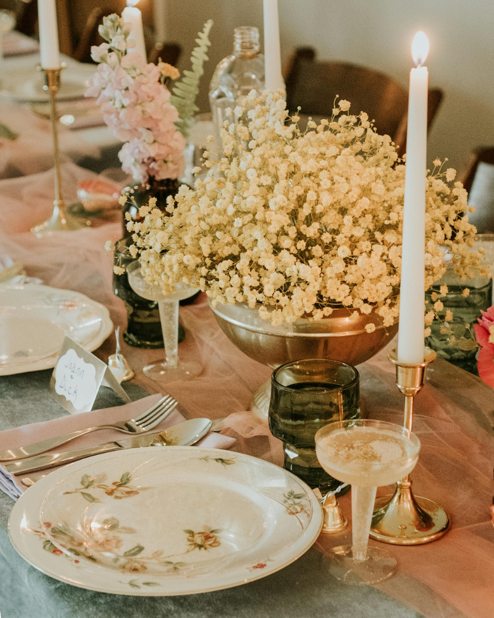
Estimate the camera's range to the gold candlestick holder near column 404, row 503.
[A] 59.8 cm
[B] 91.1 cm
B
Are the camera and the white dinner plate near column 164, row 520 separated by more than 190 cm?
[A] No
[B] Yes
A
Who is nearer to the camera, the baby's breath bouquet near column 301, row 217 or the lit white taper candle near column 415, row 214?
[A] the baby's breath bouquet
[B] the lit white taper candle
B
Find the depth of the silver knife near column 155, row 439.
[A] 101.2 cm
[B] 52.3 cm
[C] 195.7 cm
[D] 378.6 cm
A
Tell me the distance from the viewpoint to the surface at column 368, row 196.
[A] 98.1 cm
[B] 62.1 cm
A
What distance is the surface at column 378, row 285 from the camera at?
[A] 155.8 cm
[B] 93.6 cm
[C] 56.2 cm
B
